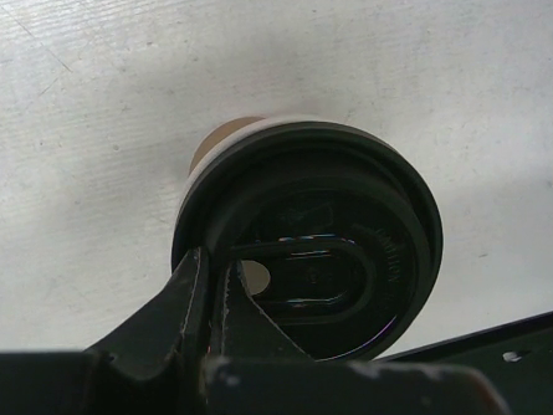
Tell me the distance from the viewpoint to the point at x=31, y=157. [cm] roughly 23.7 cm
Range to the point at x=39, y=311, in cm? roughly 26.3 cm
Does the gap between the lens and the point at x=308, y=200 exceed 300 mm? nope
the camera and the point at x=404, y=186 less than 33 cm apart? yep
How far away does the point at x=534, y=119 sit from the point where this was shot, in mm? roughly 297 mm
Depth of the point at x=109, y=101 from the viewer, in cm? roughly 23.8 cm
